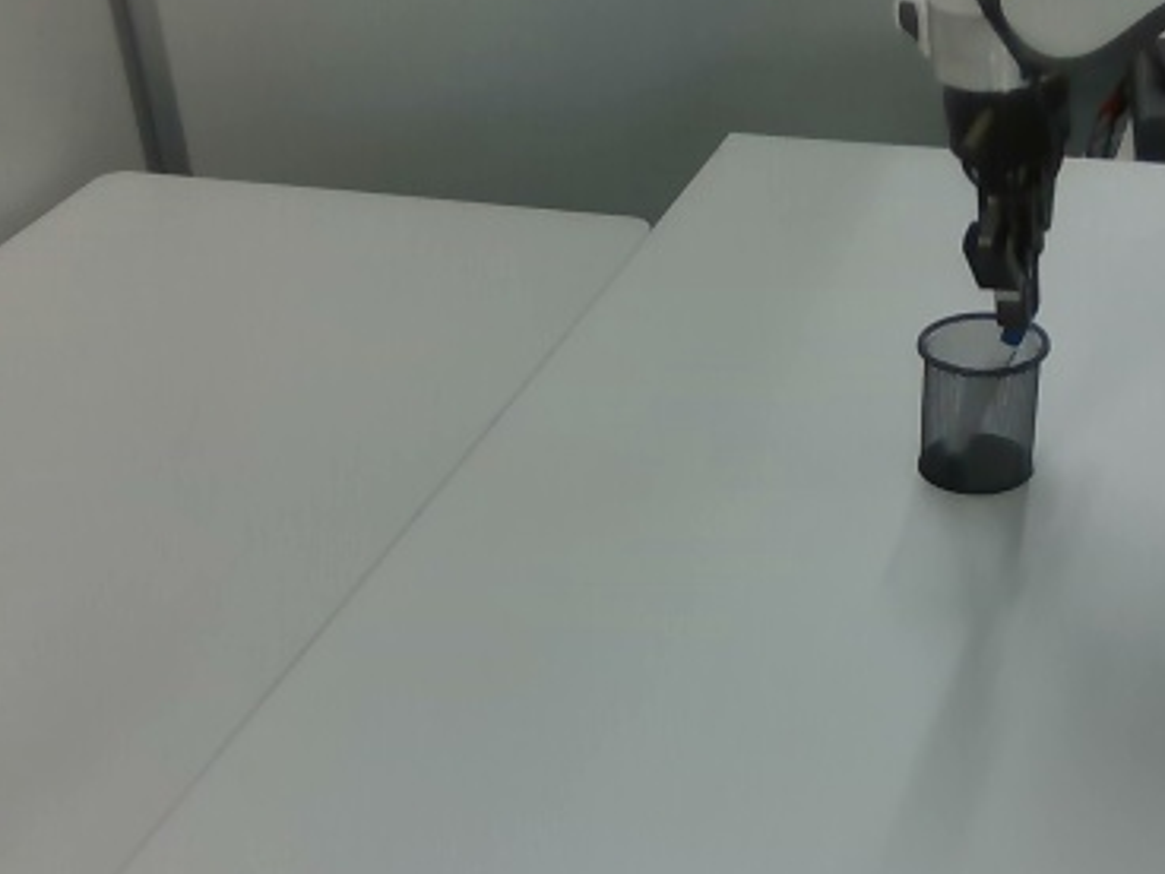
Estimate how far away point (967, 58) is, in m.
1.12
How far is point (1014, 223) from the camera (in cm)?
120.1
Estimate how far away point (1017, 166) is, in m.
1.17
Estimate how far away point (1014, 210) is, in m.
1.19
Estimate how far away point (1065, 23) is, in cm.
98.2
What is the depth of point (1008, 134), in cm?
115.6
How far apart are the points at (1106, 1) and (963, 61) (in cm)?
16.7
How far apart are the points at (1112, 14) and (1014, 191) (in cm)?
21.8
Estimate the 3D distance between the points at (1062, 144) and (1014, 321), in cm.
12.7
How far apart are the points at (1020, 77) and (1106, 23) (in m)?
0.15
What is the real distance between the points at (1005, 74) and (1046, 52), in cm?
12.5
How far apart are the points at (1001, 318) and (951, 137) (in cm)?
13.2
